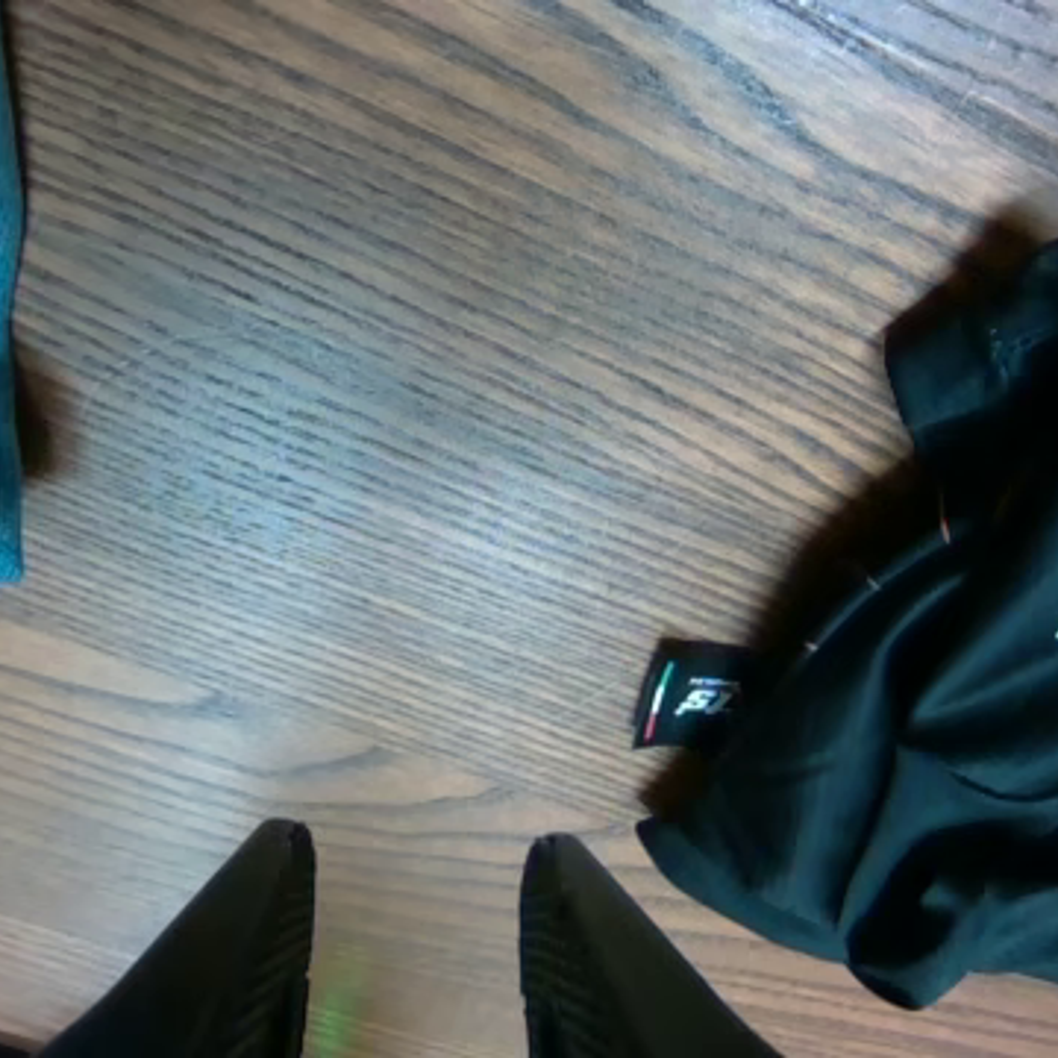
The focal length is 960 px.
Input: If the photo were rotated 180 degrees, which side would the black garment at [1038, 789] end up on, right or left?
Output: left
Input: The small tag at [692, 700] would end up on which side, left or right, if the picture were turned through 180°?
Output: left
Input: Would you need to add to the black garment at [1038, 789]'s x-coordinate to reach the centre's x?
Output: no
